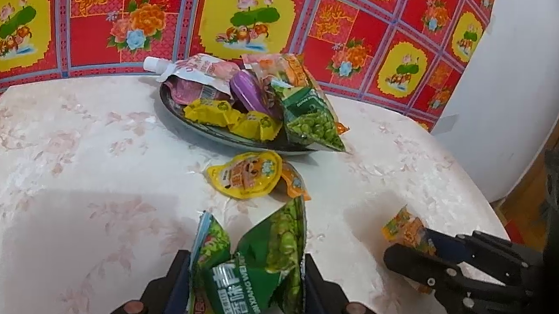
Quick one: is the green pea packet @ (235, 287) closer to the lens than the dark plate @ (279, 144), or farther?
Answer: Closer.
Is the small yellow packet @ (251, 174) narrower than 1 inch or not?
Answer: No.
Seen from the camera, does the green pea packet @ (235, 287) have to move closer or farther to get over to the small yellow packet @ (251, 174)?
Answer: Farther.
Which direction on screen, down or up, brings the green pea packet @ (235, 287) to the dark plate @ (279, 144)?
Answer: Up.
